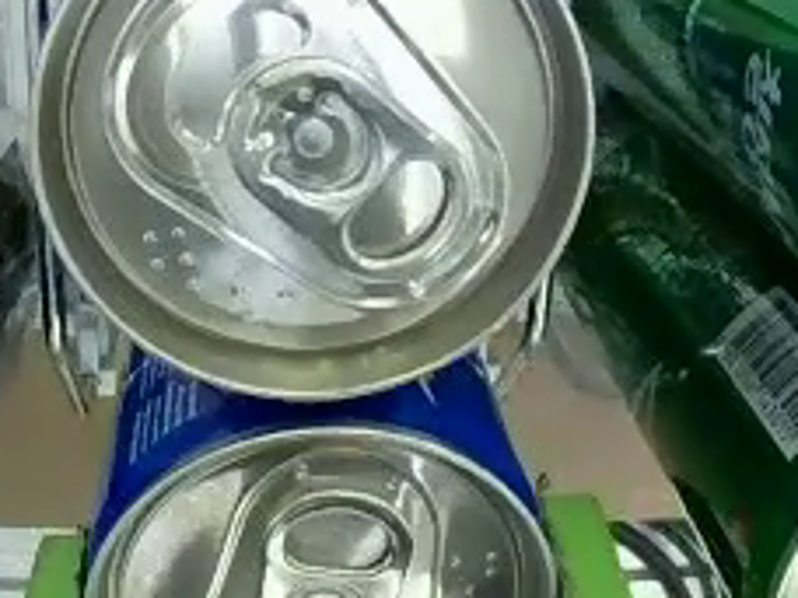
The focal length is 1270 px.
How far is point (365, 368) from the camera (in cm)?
11.9
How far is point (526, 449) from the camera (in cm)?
29.3
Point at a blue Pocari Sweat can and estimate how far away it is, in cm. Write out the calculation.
Location: (316, 575)
Endpoints: (89, 572), (551, 577)
Apparent span = sqrt((551 - 89)**2 + (577 - 572)**2) = 462 px
True span ~ 4.8 cm
Distance from the camera = focal length * true span / apparent span = 1270 * 4.8 / 462 = 13.2 cm
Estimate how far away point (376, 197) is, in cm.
11.4
